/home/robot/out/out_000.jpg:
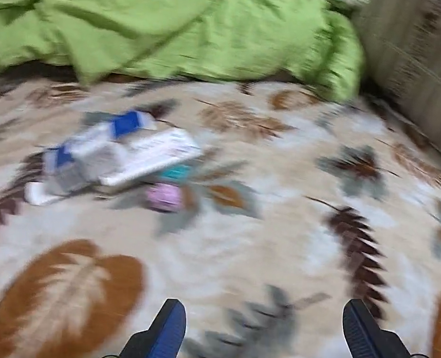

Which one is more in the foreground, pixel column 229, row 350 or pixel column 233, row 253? pixel column 229, row 350
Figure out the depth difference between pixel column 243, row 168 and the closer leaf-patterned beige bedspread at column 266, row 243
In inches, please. 3.8 inches
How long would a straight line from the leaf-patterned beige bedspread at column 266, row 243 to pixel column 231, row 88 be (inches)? 16.2 inches
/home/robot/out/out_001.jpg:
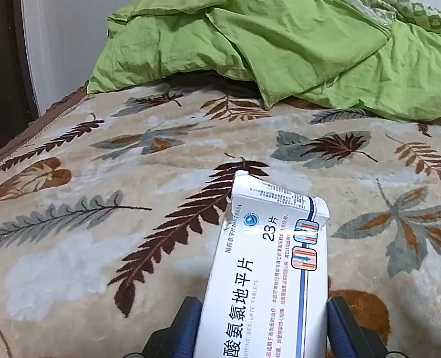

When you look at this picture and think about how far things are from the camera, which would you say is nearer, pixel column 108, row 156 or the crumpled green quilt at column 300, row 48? pixel column 108, row 156
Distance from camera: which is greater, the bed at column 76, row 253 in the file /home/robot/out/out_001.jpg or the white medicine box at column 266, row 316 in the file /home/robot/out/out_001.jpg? the bed
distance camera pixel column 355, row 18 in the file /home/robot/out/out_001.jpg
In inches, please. 20.7 inches
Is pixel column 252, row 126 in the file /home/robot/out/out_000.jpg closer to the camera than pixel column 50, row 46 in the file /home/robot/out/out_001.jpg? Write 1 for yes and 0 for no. 1
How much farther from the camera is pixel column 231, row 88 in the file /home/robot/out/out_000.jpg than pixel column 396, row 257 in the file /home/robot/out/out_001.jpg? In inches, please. 14.8 inches
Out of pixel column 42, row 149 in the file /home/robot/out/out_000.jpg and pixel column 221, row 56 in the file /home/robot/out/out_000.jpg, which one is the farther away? pixel column 221, row 56 in the file /home/robot/out/out_000.jpg
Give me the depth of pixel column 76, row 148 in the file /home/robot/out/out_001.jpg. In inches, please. 16.7 inches
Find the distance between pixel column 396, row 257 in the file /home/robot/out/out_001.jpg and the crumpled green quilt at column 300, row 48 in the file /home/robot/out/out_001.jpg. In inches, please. 16.6 inches
